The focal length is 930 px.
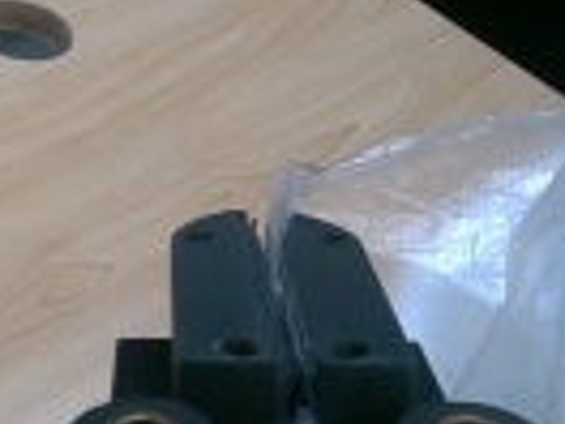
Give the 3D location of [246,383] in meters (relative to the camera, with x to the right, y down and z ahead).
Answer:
(-0.003, 0.016, 0.084)

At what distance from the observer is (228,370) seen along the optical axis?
84 millimetres

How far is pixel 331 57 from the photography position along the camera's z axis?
19.74 inches

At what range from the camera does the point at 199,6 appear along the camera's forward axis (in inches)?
19.53

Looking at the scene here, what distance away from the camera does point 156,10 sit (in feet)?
1.574

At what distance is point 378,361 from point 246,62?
15.53 inches

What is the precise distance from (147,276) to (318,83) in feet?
0.588

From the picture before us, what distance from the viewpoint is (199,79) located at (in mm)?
447

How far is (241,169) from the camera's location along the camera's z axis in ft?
1.329

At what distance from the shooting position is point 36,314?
30.7cm

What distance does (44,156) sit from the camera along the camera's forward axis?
369 millimetres

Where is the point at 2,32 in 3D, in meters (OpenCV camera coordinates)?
(-0.127, -0.081, 0.422)

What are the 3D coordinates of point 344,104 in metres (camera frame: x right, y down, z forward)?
(0.029, -0.052, 0.472)

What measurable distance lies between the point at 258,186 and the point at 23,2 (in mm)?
151

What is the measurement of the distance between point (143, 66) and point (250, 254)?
344 millimetres

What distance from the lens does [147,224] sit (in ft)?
1.179
